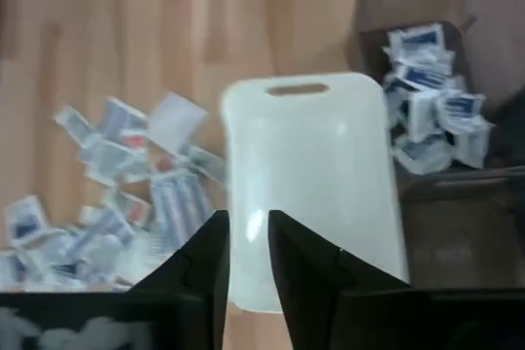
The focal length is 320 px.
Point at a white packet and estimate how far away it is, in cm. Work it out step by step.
Position in the image: (425, 157)
Endpoints: (422, 142), (423, 174)
Size in the image = sqrt((423 - 422)**2 + (174 - 142)**2) = 32 px
True size ~ 3.3 cm
Distance = focal length * true size / size in the image = 320 * 3.3 / 32 = 33.0 cm
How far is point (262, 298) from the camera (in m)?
0.313
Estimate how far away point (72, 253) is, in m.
0.347
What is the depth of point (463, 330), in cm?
3.6
